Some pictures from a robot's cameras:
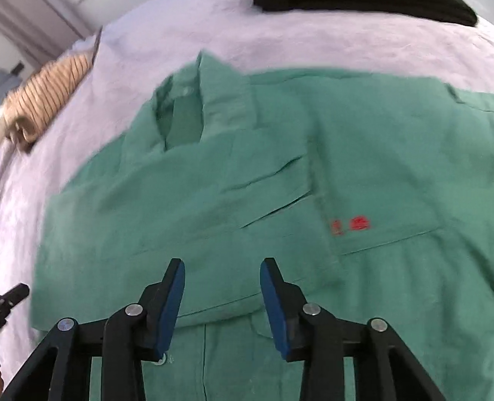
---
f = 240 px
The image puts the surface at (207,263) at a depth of 16 centimeters.
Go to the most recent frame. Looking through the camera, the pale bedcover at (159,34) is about 40 centimeters away.
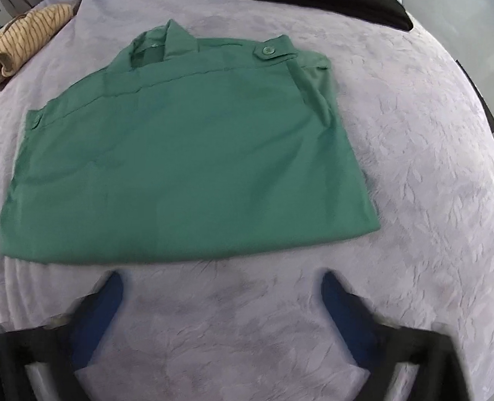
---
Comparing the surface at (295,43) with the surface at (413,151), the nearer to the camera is the surface at (413,151).
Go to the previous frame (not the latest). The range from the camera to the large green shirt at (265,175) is 16 centimeters.
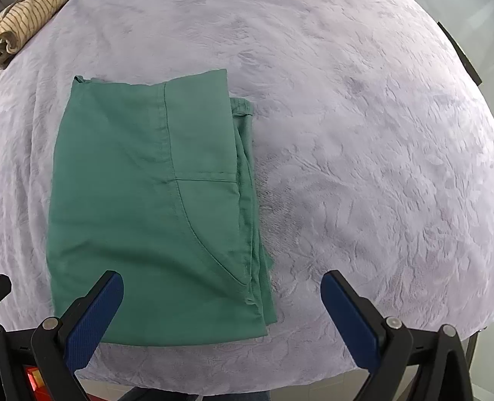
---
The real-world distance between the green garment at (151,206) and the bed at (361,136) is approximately 24 centimeters.
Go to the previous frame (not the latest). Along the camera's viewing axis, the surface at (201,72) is 27 centimeters out.
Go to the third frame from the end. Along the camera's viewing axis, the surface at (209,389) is 12 centimeters out.
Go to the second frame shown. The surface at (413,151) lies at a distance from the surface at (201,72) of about 29 centimeters.
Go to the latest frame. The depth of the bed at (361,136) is 25 centimeters.
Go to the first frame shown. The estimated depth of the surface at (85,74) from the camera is 51 centimeters.
